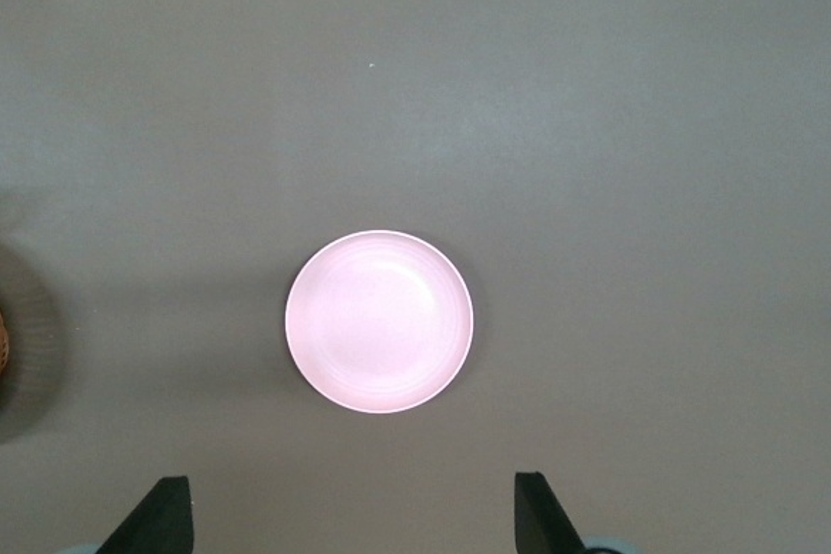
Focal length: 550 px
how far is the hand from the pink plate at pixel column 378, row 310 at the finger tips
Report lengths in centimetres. approximately 42.8 cm
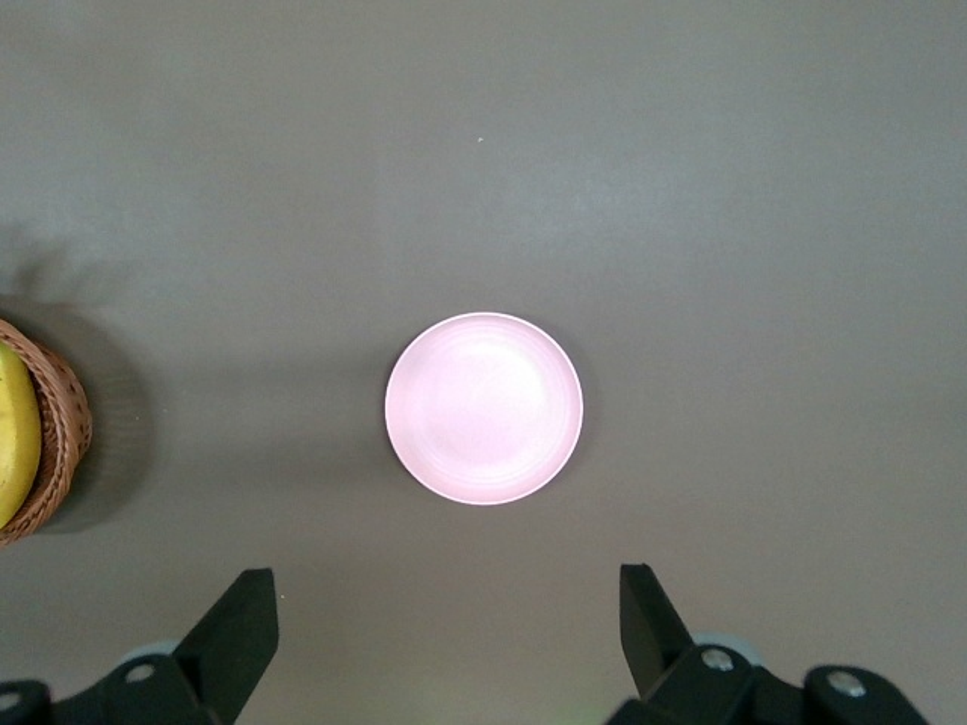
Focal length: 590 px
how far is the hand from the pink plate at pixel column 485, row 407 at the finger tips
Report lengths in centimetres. approximately 43.5 cm
